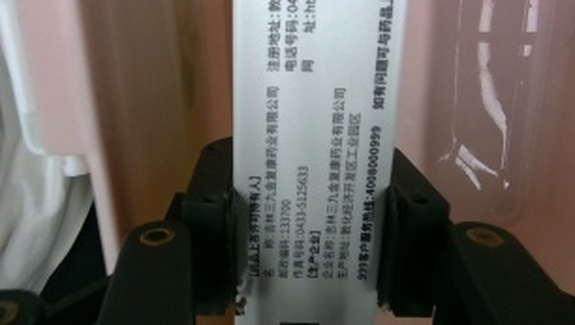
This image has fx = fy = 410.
Okay, the spot at <545, 14> versus the white printed medicine carton seen at <307, 61>: which one's closer to the camera?
(A) the spot at <545, 14>
(B) the white printed medicine carton seen at <307, 61>
B
What's the distance to the spot at <318, 61> from the camera position?
(A) 0.6 in
(B) 2.9 in
(C) 1.0 in
(D) 1.7 in
B
For this image, determine the depth of the pink walls seen at <128, 61>.
(A) 3.3 in
(B) 5.6 in
A
Of the spot at <271, 151> and the spot at <513, 151>, which has the smaller depth?
(A) the spot at <513, 151>
(B) the spot at <271, 151>
B
Work out how far the spot at <265, 252> is from the camera's viewpoint.
(A) 15.8 in
(B) 1.5 in
(C) 7.2 in
(D) 3.3 in
D
Please report the distance between the lens and the spot at <211, 209>.
(A) 3.0 in
(B) 5.5 in
A
I want to know how far the spot at <265, 252> is from the pink walls seen at <128, 61>.
(A) 1.9 in
(B) 3.7 in
A
Using depth, how far is the spot at <513, 151> from the white printed medicine carton seen at <307, 61>?
(A) 4.2 in
(B) 2.7 in
(C) 6.5 in
C
